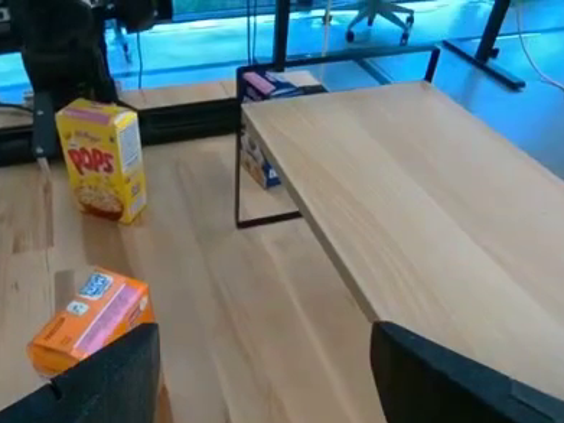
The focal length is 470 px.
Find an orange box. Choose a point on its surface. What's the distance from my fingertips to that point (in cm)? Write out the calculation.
Where the fingertips would meet: pixel (271, 339), depth ≈ 10.9 cm
Orange box: pixel (110, 308), depth ≈ 28.7 cm
Ahead = object depth - fingertip depth = 28.7 - 10.9 = 17.8 cm
Right of the fingertips ≈ -8.2 cm
Down from the fingertips ≈ 1.1 cm
Total distance = sqrt(ahead^2 + right^2 + down^2) = sqrt(17.8^2 + (-8.2)^2 + 1.1^2) = 19.6 cm
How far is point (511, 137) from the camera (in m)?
2.372
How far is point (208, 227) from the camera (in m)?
0.537
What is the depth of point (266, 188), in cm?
58.7
